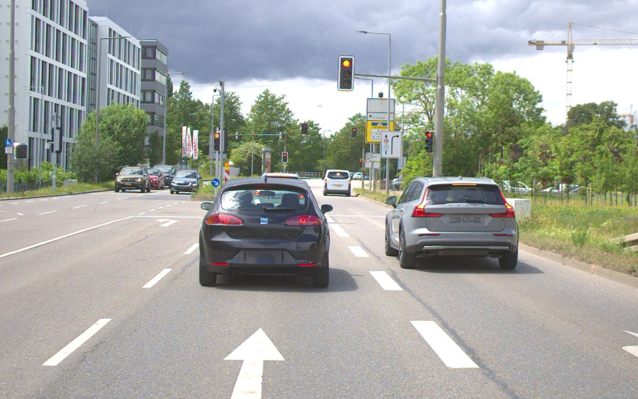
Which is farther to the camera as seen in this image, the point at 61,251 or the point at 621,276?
the point at 61,251

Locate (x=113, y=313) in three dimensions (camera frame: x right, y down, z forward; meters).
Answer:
(-2.23, 1.22, 12.86)

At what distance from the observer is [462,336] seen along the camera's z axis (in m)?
11.2

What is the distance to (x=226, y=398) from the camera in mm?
8096

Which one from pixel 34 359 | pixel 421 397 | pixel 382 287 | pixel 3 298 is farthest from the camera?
pixel 382 287

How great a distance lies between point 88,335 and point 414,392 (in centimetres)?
386

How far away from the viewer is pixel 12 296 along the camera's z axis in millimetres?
14382

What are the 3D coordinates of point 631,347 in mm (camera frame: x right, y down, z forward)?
(2808, 1319, 10689)

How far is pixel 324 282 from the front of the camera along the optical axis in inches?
607

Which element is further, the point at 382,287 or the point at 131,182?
the point at 131,182

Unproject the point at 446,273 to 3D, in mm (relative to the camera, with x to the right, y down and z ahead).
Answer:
(1982, 1135, 18515)

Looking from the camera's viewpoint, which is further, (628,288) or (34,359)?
(628,288)

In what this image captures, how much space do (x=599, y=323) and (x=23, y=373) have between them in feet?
20.4

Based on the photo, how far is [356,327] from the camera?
11.9 metres

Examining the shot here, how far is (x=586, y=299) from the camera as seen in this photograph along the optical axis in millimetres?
14809

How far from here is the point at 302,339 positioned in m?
11.1

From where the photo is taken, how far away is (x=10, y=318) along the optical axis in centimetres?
1235

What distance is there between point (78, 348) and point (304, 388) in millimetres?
2619

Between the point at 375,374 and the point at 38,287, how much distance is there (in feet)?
24.1

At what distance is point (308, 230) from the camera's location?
48.9ft

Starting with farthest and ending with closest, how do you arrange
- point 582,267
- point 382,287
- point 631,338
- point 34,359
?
point 582,267, point 382,287, point 631,338, point 34,359

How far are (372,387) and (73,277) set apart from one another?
909cm

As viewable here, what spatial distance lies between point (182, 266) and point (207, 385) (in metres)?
10.7
